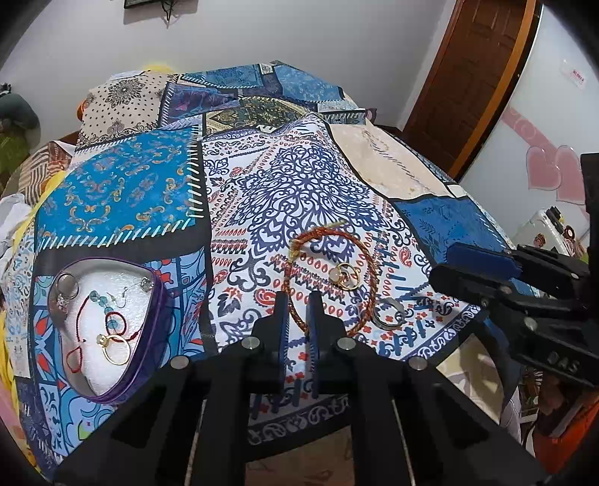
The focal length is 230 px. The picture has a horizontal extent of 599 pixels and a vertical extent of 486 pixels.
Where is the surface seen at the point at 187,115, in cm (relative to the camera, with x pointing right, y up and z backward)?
(-27.1, 30.8, -45.1)

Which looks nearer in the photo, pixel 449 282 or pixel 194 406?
pixel 194 406

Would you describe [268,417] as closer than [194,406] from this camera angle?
No

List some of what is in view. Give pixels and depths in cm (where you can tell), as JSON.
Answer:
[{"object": "wooden door", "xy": [468, 74]}, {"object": "silver ring", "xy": [390, 311]}, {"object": "purple-rimmed case", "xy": [156, 322], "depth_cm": 11.4}, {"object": "pale stone", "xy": [346, 277], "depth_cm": 14.5}, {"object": "red-gold braided cord bracelet", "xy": [368, 262]}, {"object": "patterned bedspread", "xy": [300, 179], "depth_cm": 18.1}]

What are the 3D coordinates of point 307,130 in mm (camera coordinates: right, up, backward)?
(9, 129, -245)

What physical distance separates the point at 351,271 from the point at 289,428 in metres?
0.102

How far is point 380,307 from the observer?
5.32 inches

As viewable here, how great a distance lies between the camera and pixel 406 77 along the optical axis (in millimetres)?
1495

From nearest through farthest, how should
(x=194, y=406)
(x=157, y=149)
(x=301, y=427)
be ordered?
1. (x=194, y=406)
2. (x=301, y=427)
3. (x=157, y=149)

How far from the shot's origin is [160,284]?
0.127m

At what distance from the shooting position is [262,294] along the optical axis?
0.128 metres

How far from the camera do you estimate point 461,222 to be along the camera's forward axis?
0.698ft

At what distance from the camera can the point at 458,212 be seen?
23.2cm

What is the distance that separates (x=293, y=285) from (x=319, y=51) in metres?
1.645

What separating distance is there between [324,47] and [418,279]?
1643 mm

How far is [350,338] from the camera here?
3.20 inches

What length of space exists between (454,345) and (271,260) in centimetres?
12.6

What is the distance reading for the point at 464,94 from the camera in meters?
1.157
